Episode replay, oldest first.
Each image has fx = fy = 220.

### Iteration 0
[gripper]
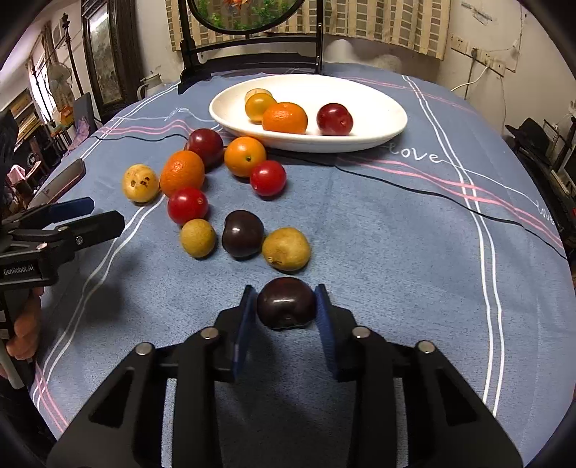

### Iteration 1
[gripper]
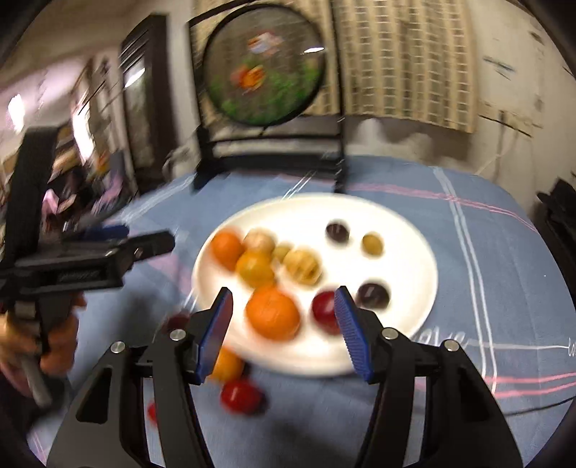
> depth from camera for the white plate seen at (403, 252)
23.4 cm
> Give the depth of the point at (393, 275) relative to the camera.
21.7 cm
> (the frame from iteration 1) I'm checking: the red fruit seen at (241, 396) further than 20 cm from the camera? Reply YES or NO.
NO
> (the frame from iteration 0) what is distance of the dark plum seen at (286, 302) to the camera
10.7 cm
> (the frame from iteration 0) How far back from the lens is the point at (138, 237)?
15.9 cm
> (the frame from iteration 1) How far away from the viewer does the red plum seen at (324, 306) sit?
16.4 cm
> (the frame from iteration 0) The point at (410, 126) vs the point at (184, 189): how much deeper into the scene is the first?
9.6 cm
